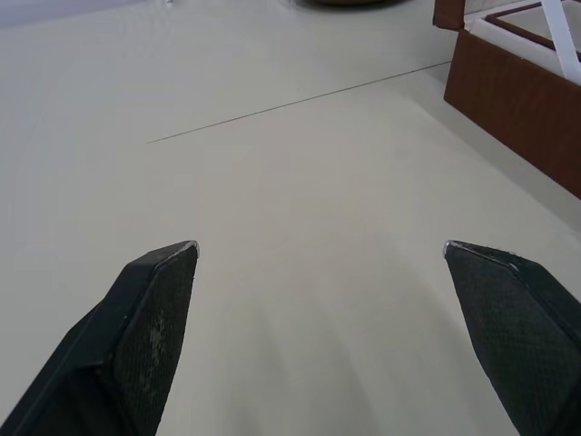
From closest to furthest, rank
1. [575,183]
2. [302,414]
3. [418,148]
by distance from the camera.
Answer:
[302,414], [575,183], [418,148]

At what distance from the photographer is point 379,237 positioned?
18.4 cm

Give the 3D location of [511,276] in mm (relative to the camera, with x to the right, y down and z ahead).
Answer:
(45, 12, 72)

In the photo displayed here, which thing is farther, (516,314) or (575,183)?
(575,183)

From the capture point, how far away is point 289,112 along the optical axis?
277 mm

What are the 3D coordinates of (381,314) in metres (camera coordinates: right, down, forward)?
(0.039, 0.042, 0.153)

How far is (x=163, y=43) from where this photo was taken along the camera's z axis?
0.405 metres

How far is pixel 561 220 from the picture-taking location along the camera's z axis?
0.599 feet

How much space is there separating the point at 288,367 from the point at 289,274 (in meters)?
0.044

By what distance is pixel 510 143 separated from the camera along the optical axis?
0.735ft

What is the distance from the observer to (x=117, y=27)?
457mm

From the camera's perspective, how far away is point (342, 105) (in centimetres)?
27.6

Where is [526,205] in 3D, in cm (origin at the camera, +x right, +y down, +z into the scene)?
(12.9, -0.6, 19.2)

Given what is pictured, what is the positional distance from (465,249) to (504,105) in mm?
177

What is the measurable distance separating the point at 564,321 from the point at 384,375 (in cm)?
8.8

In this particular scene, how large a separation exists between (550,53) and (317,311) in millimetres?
184

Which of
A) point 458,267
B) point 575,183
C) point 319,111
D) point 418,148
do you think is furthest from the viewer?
point 319,111

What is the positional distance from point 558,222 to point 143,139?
0.272 meters

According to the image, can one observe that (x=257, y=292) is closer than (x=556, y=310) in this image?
No

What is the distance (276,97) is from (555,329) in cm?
26.8

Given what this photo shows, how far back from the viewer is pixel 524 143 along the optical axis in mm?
215

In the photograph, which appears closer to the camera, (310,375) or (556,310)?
(556,310)

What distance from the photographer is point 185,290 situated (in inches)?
3.59
